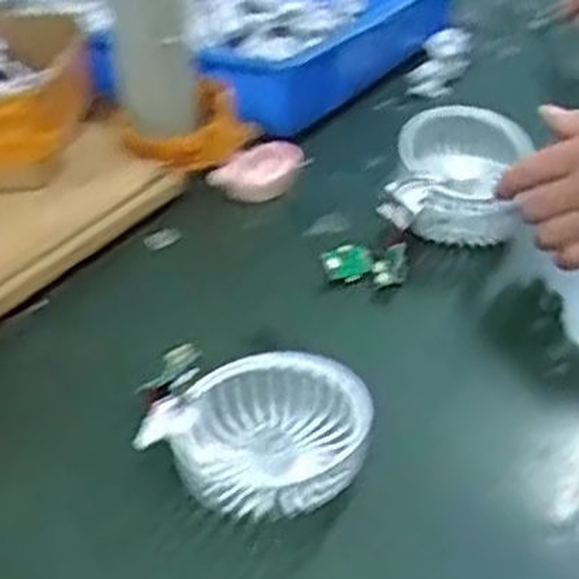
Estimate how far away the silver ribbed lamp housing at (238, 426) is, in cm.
43.8
